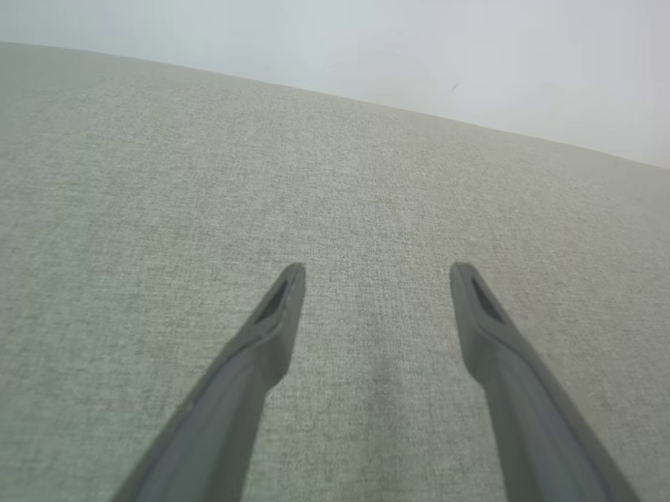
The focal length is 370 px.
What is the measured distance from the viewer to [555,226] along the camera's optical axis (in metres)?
0.23

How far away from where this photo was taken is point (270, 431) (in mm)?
121

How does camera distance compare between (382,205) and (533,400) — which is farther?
(382,205)

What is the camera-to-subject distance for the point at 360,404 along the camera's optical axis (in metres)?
0.13

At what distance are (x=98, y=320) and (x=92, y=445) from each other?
44mm

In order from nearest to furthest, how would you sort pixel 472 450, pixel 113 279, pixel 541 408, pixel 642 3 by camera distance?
pixel 541 408, pixel 472 450, pixel 113 279, pixel 642 3

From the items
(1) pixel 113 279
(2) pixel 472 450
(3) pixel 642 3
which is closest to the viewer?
(2) pixel 472 450

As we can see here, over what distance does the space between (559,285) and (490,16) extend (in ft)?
1.51

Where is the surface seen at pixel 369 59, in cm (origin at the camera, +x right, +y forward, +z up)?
(5.0, 51.6, 27.1)

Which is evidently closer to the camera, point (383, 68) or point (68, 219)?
point (68, 219)

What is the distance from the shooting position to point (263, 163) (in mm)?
224

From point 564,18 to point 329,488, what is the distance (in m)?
0.64

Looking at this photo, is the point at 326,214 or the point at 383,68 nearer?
the point at 326,214

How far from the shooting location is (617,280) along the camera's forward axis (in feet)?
0.66

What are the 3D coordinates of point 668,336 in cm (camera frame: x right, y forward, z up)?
(18.6, 17.7, -4.8)

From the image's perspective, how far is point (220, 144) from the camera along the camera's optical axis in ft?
0.77

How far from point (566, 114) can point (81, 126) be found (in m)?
0.65

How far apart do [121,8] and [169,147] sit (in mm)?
388

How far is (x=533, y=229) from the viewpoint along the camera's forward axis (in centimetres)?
22.5

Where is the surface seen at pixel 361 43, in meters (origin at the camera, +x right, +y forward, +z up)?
(0.038, 0.503, 0.287)

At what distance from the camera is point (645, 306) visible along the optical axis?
0.19m

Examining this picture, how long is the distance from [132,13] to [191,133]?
0.37 metres

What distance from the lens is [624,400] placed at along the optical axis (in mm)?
147
